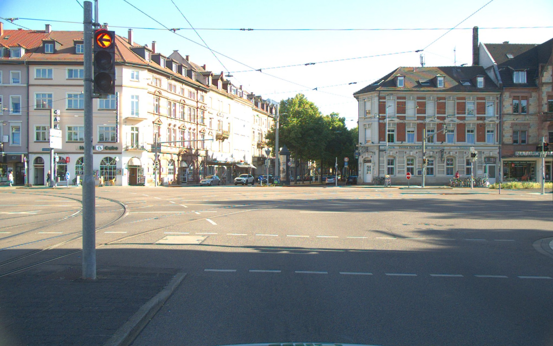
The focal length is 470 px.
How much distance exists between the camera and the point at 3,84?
56.9 metres

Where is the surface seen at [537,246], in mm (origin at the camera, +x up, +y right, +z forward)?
(-1550, 5433, 9862)

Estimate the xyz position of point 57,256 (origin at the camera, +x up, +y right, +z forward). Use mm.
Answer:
(-1373, -3735, 7757)

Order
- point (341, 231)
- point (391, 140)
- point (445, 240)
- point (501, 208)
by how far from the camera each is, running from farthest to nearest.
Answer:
1. point (391, 140)
2. point (501, 208)
3. point (341, 231)
4. point (445, 240)

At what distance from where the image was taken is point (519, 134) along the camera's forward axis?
5840 cm

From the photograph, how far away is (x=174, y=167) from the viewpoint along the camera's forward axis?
66764 millimetres

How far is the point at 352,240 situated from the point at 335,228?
204 centimetres

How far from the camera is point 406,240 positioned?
10322mm

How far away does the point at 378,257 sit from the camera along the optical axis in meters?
8.34

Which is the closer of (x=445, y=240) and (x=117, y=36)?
(x=117, y=36)

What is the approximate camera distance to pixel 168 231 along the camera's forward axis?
10.9 meters

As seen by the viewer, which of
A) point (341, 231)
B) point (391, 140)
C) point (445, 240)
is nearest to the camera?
point (445, 240)

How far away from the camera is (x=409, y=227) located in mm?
12716

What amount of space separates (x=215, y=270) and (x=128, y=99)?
54.2 meters

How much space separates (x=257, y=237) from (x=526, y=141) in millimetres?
57756

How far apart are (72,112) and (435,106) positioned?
44821 millimetres

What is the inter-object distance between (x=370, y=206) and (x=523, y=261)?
10912 mm

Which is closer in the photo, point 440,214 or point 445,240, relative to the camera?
point 445,240

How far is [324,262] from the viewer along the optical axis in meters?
7.67

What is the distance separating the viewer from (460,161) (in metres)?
58.1

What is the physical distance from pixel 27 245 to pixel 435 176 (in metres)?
54.6

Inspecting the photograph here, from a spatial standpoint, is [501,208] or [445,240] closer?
[445,240]

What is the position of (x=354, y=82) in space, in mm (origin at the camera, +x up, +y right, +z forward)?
(4033, 3597, 22582)
